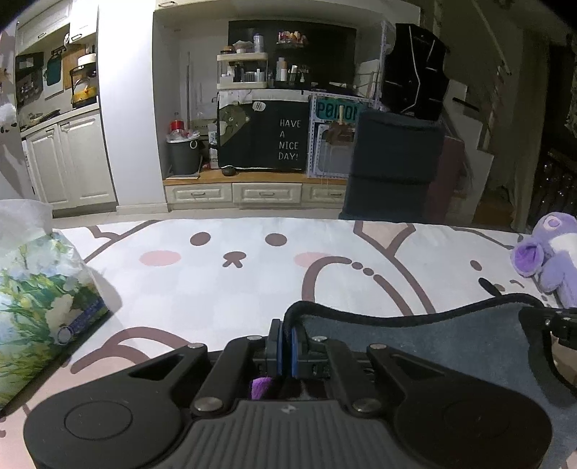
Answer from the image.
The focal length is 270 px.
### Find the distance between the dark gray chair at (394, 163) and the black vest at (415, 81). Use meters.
0.974 meters

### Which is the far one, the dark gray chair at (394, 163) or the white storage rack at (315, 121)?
the white storage rack

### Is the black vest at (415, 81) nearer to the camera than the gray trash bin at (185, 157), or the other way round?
the black vest

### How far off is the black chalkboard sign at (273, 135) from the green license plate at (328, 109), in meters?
0.404 meters

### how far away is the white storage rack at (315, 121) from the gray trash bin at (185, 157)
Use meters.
0.911 meters

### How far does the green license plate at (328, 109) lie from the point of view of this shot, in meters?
1.492 meters

